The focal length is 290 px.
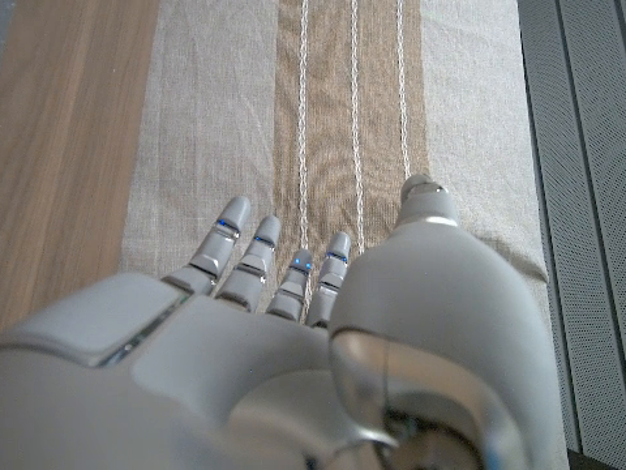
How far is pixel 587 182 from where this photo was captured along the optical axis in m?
1.13

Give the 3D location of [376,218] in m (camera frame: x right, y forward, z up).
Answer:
(0.121, 0.550, 0.028)

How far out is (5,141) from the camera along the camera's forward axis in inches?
9.47

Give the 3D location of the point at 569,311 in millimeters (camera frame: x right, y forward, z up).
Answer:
(1044, 1142, -288)

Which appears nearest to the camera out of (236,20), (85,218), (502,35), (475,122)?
(85,218)

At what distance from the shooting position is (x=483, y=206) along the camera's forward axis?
23.83 inches

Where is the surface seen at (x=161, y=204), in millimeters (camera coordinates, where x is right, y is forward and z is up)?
(-248, 484, 46)

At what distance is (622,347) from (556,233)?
1.443ft

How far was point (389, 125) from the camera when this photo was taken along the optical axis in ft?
1.97

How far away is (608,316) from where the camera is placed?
3.379ft

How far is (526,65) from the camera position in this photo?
138.6cm

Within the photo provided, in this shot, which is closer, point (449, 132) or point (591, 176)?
point (449, 132)

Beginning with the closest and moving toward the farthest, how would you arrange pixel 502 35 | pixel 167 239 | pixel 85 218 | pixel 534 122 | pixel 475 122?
1. pixel 85 218
2. pixel 167 239
3. pixel 475 122
4. pixel 502 35
5. pixel 534 122

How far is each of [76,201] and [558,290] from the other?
5.133ft

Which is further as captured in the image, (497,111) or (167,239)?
(497,111)

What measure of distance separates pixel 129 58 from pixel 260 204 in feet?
0.90

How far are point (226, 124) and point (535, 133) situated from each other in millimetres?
1432

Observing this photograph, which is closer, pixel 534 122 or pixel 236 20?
pixel 236 20

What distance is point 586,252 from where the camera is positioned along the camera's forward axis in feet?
3.63

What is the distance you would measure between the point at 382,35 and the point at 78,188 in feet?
2.04

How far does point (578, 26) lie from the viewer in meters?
1.21

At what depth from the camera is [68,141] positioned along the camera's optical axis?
1.046 feet

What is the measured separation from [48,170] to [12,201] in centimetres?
5.2
